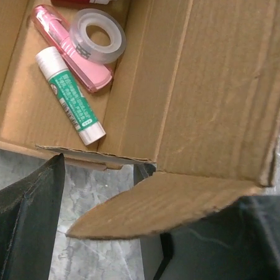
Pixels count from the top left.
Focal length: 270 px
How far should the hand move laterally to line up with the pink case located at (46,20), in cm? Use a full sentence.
Measured left/right from the fingertips, the pink case located at (46,20) sits 5 cm left.
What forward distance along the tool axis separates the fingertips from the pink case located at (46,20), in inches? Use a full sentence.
Ignoring sideways offset, the pink case located at (46,20) is ahead of the fingertips along the tool axis by 5 in.
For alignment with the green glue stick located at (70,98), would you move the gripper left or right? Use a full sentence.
The green glue stick located at (70,98) is positioned to the gripper's left.
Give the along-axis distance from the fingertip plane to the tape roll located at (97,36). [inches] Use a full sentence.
The forward distance from the fingertips along the tool axis to the tape roll located at (97,36) is 5 in.
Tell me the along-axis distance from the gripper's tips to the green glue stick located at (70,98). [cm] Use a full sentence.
Moving straight along its axis, the tool tip reaches the level of the green glue stick located at (70,98) after 7 cm.
